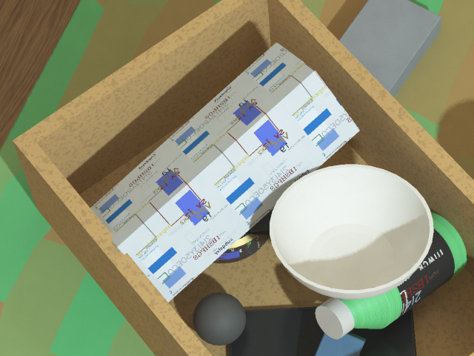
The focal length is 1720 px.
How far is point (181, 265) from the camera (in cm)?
134.8
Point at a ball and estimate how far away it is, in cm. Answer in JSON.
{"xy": [219, 319], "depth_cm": 136.9}
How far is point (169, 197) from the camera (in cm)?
132.4
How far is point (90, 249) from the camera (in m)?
1.371
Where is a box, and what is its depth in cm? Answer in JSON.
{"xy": [224, 169], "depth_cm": 133.1}
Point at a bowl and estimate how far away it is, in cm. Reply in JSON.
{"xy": [351, 231], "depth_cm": 136.6}
